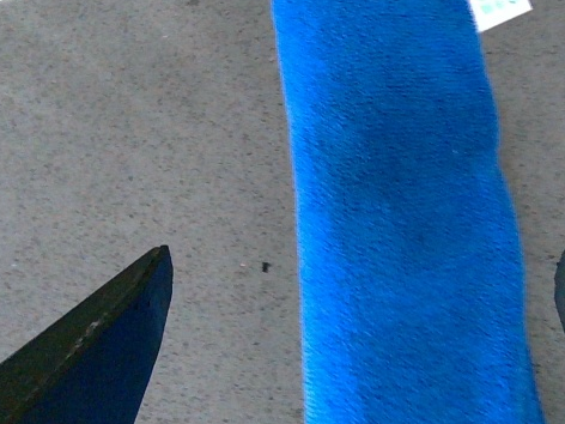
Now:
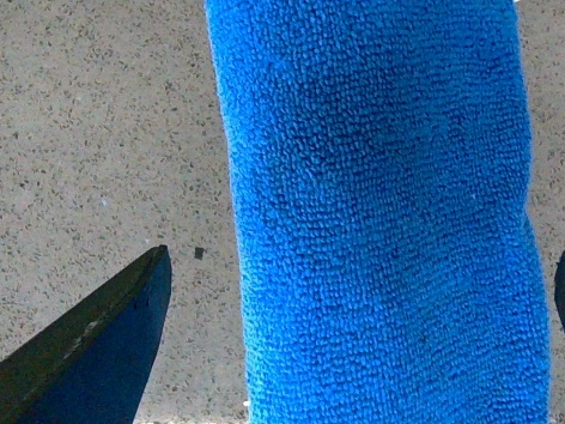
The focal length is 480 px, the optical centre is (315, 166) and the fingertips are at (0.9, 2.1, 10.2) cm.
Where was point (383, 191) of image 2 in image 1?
[387, 139]
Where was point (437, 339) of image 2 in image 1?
[431, 242]
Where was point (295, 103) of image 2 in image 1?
[330, 86]
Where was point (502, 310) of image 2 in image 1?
[481, 228]
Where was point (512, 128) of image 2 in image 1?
[481, 109]
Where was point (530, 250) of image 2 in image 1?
[499, 188]
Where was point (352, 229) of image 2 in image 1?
[367, 159]
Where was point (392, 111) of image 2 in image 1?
[391, 91]
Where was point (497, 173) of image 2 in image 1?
[471, 136]
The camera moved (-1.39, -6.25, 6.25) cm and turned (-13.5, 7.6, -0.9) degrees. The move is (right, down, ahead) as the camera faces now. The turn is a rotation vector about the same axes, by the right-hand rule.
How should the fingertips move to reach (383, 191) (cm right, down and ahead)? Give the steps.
In image 1: (387, 139)
Lens distortion: small
Corrected for the turn = (387, 139) rotated by (13.5, -7.6, 0.9) degrees = (325, 23)
Parallax in y = 23 - 191 = -168 px
Pixels from centre = 23 - 166 = -143 px
Depth = (focal length × move down - pixels from centre × move ahead) / parallax = (480 × (-6.25) - (-143) × 6.25) / (-168) = (-3000 - (-893.75)) / (-168) = -2106.25 / (-168) = 12.5 cm
Right of the camera = (x - centre x) × depth / focal length = (383 - 315) × 12.5 / 480 = 1.8 cm
Down from the camera = (y - centre y) × depth / focal length = (191 - 166) × 12.5 / 480 = 0.7 cm
From the fingertips = (right, down, depth) - fingertips = (1.8, 0.7, 12.5) - (0.9, 2.1, 10.2) = (0.9, -1.4, 2.3) cm
Between the fingers? no
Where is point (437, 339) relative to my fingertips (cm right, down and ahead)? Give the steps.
In image 1: (431, 242)
Lens distortion: small
Corrected for the turn = (431, 242) rotated by (13.5, -7.6, 0.9) degrees = (364, 129)
Parallax in y = 129 - 339 = -210 px
Pixels from centre = 129 - 166 = -37 px
Depth = (focal length × move down - pixels from centre × move ahead) / parallax = (480 × (-6.25) - (-37) × 6.25) / (-210) = (-3000 - (-231.25)) / (-210) = -2768.75 / (-210) = 13.2 cm
Right of the camera = (x - centre x) × depth / focal length = (437 - 315) × 13.2 / 480 = 3.4 cm
Down from the camera = (y - centre y) × depth / focal length = (339 - 166) × 13.2 / 480 = 4.8 cm
From the fingertips = (right, down, depth) - fingertips = (3.4, 4.8, 13.2) - (0.9, 2.1, 10.2) = (2.5, 2.7, 3.0) cm
Between the fingers? no
